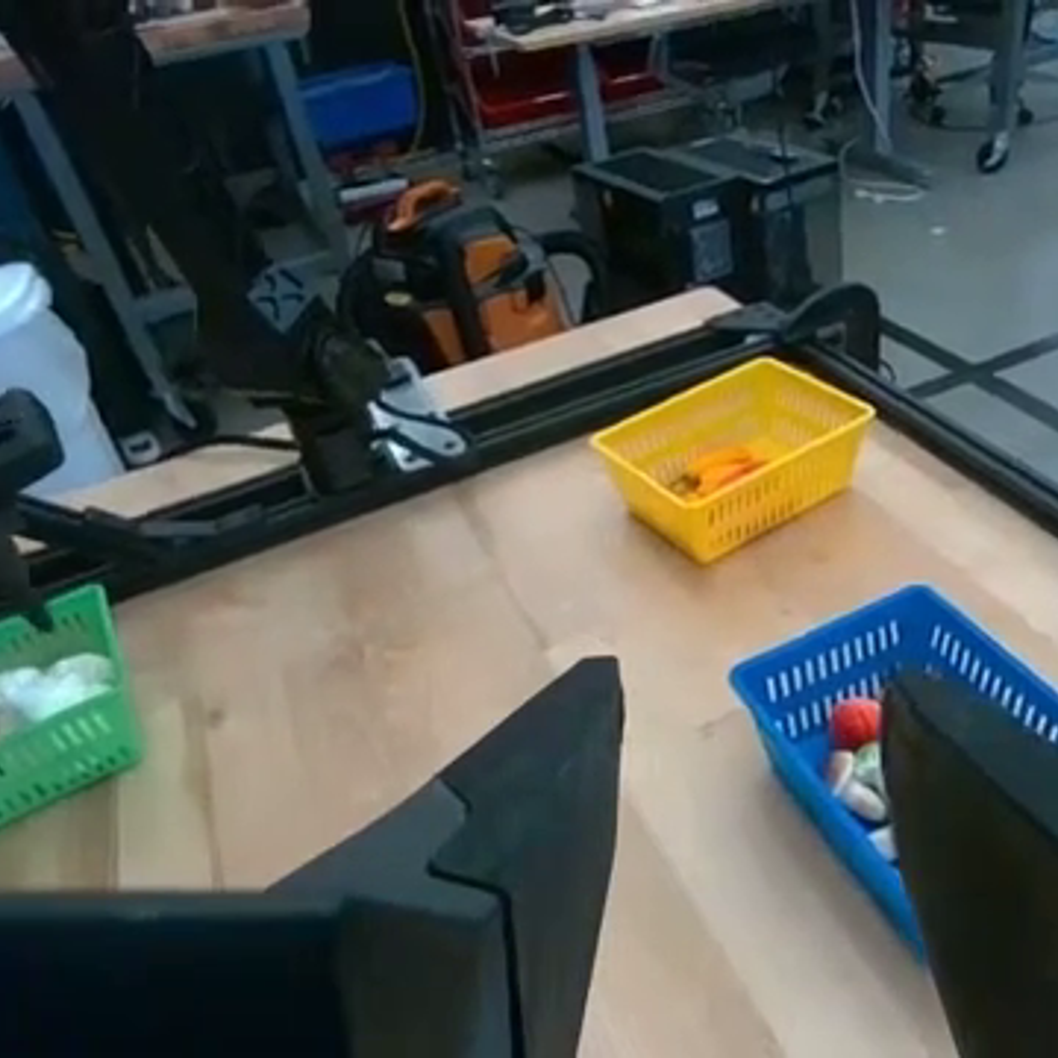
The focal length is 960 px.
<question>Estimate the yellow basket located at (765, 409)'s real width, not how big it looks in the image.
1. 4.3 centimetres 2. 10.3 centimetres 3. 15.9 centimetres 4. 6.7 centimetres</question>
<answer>3.</answer>
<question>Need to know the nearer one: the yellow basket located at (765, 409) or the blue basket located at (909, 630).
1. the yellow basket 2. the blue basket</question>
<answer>2.</answer>
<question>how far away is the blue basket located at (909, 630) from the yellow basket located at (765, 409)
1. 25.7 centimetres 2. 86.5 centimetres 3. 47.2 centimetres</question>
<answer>1.</answer>
